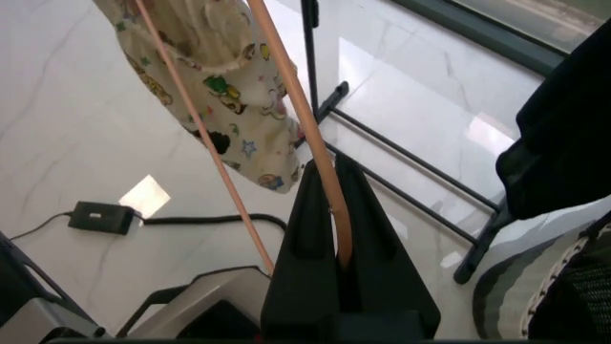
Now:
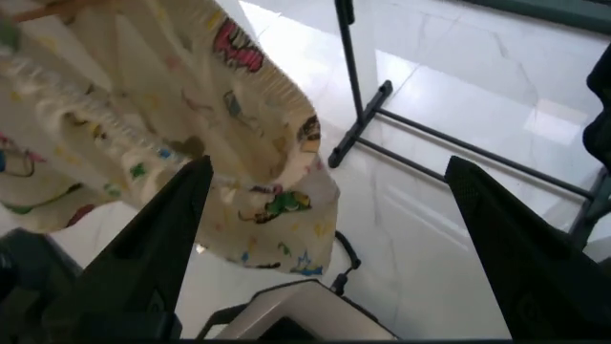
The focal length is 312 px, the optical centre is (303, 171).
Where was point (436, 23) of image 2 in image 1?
[396, 33]
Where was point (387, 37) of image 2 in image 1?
[350, 38]
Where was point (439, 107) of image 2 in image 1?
[388, 114]
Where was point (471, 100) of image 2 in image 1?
[416, 111]
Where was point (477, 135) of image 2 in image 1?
[417, 144]
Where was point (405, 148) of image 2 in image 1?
[353, 148]
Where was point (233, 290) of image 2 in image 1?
[174, 268]
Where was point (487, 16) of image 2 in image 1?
[440, 35]
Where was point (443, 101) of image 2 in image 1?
[392, 109]
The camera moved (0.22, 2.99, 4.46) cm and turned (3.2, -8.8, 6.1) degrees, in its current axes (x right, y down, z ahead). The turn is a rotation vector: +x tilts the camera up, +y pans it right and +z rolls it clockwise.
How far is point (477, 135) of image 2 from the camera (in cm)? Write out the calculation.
Same point in image 1: (417, 144)
Lens distortion: small
With the camera's turn undone = (417, 144) rotated by (-3.2, 8.8, -6.1) degrees = (471, 145)
Disparity in y = 145 - 135 = 10 px
Pixels from centre = 145 - 171 = -26 px
Depth = (focal length × move down - pixels from centre × move ahead) / disparity = (312 × 2.99 - (-26) × 4.46) / 10 = (932.88 - (-115.96)) / 10 = 1048.84 / 10 = 104.9 cm
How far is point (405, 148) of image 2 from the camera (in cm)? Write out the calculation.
Same point in image 1: (353, 148)
Lens distortion: small
With the camera's turn undone = (353, 148) rotated by (-3.2, 8.8, -6.1) degrees = (402, 157)
Disparity in y = 157 - 148 = 9 px, too small to triangulate
Depth by eye ≈ 108.9 cm
